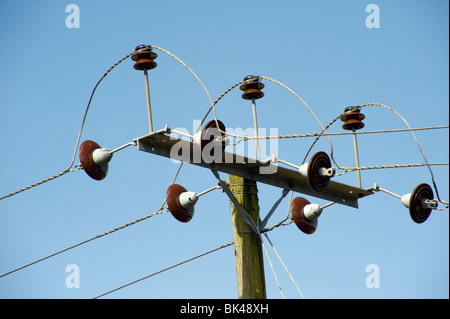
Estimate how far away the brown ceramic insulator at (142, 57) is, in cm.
1268.8
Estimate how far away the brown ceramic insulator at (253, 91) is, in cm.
1344.5
